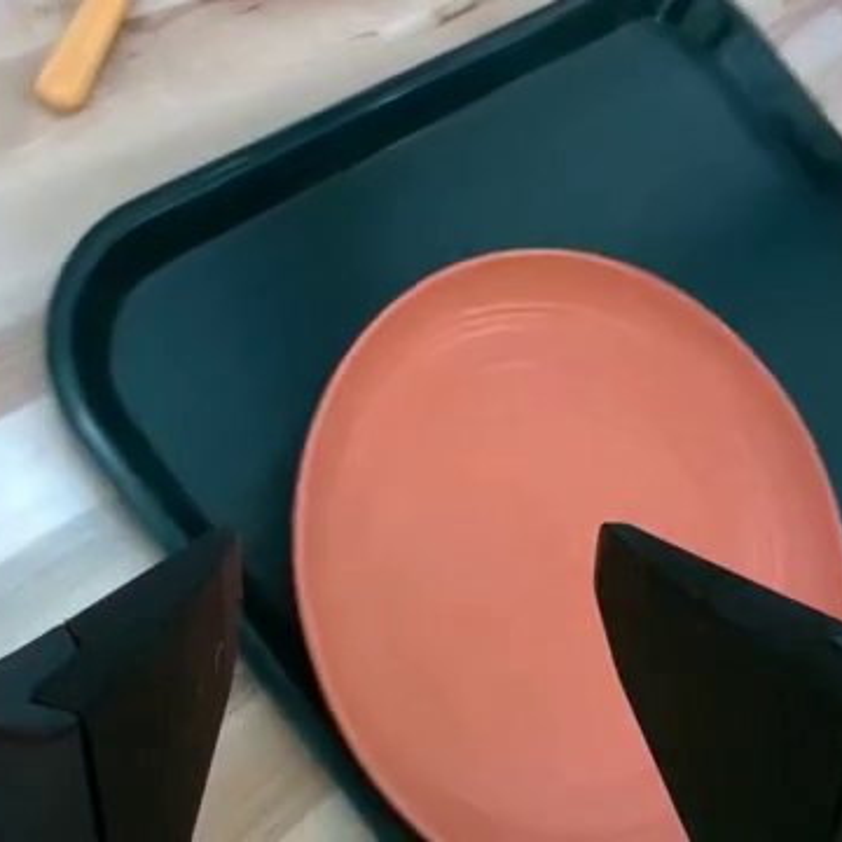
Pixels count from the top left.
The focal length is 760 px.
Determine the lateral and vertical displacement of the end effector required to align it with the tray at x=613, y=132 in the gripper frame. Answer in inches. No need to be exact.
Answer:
right by 5 inches, up by 3 inches
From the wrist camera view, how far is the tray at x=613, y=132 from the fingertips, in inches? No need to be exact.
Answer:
15 inches
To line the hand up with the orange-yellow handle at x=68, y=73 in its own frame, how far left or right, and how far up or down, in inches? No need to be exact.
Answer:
left by 5 inches, up by 3 inches
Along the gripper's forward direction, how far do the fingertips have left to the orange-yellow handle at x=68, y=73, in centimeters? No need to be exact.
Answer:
24 centimeters
